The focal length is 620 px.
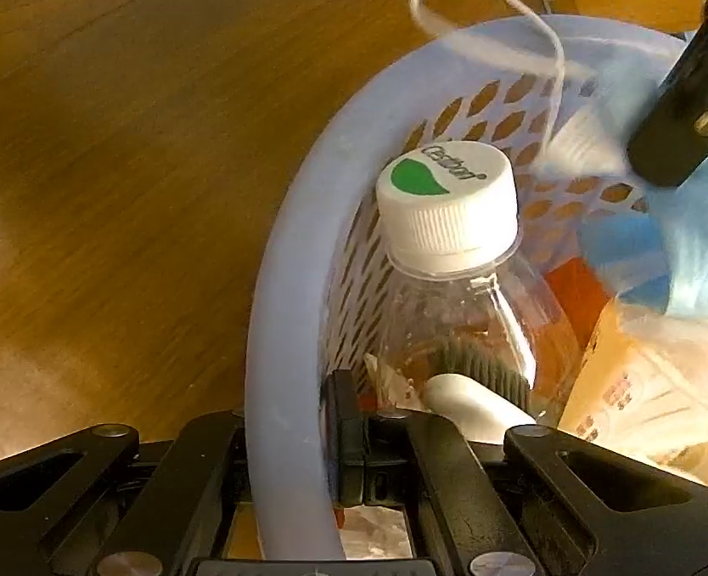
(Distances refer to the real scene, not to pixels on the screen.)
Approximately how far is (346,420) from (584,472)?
3.6cm

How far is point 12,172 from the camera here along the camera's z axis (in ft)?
0.539

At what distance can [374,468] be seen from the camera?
8.9cm

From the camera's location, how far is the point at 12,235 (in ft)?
0.541

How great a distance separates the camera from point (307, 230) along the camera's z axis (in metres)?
0.106

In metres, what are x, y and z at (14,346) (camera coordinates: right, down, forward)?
(-0.100, 0.019, 0.166)

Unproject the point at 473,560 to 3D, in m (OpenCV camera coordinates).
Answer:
(0.013, 0.029, 0.061)

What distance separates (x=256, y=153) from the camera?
0.729ft

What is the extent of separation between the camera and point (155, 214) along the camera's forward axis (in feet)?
0.646

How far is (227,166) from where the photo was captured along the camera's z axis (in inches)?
8.45

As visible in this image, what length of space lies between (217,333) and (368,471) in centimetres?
13.3

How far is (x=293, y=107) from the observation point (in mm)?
232

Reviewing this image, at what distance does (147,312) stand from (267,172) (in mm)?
68

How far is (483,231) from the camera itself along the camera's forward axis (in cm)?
11.0

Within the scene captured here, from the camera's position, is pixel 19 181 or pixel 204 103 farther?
pixel 204 103

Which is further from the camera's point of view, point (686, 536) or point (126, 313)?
point (126, 313)

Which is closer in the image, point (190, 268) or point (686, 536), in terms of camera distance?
point (686, 536)

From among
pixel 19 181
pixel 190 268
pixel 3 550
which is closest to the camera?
pixel 3 550

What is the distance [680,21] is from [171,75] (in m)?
0.357

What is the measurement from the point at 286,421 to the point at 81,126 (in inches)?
5.31

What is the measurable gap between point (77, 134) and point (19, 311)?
58 mm

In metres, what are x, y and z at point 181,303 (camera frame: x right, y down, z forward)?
(-0.057, 0.006, 0.204)

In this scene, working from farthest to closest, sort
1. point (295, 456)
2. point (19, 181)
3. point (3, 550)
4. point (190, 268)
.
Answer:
point (190, 268)
point (19, 181)
point (295, 456)
point (3, 550)
